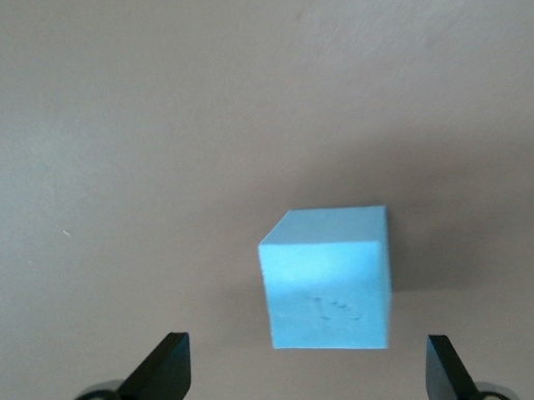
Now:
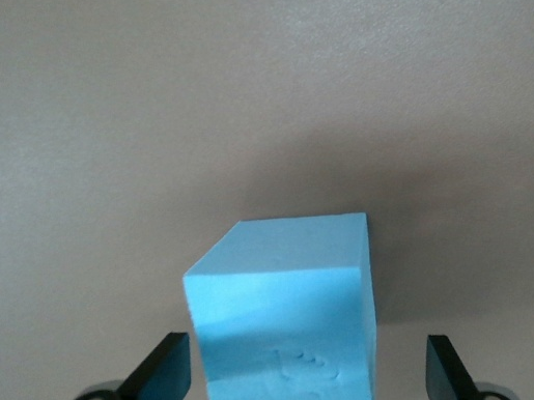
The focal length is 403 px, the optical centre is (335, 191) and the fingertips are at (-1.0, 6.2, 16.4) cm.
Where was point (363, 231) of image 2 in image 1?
[383, 219]
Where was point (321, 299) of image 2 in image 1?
[352, 263]
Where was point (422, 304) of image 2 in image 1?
[429, 276]
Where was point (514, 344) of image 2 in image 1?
[502, 312]
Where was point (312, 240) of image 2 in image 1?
[345, 224]
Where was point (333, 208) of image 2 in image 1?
[360, 202]
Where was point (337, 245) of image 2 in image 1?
[363, 227]
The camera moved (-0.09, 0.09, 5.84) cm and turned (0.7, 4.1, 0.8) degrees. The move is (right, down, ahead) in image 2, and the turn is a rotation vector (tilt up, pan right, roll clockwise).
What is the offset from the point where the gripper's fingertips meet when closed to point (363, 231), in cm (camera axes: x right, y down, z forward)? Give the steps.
Same point in image 1: (383, 219)
Lens distortion: small
With the camera's turn undone = (383, 219) rotated by (-0.7, -4.1, -0.8) degrees = (354, 223)
Parallax in x = 354 − 363 = -9 px, too small to triangulate
Depth ≈ 16.0 cm
Right of the camera = (x − centre x) × depth ÷ focal length = (363 − 335) × 16.0 ÷ 403 = 1.1 cm
Down from the camera = (y − centre y) × depth ÷ focal length = (231 − 191) × 16.0 ÷ 403 = 1.6 cm
From the fingertips = (right, down, depth) − fingertips = (1.1, 1.6, 16.0) − (-1.0, 6.2, 16.4) = (2.1, -4.6, -0.4) cm
Between the fingers? no
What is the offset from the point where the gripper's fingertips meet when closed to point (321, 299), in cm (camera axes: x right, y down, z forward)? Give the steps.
Same point in image 1: (352, 263)
Lens distortion: small
With the camera's turn undone = (352, 263) rotated by (-0.7, -4.1, -0.8) degrees = (324, 268)
Parallax in y = 268 − 299 = -31 px
Pixels from centre = 268 − 191 = 77 px
Depth = (focal length × move down − pixels from centre × move ahead) ÷ parallax = (403 × 0.09 − 77 × 5.84) ÷ (-31) = (36.27 − 449.68) ÷ (-31) = -413.41 ÷ (-31) = 13.3 cm
Right of the camera = (x − centre x) × depth ÷ focal length = (321 − 335) × 13.3 ÷ 403 = -0.5 cm
Down from the camera = (y − centre y) × depth ÷ focal length = (299 − 191) × 13.3 ÷ 403 = 3.6 cm
From the fingertips = (right, down, depth) − fingertips = (-0.5, 3.6, 13.3) − (-1.0, 6.2, 16.4) = (0.5, -2.6, -3.1) cm
Between the fingers? no
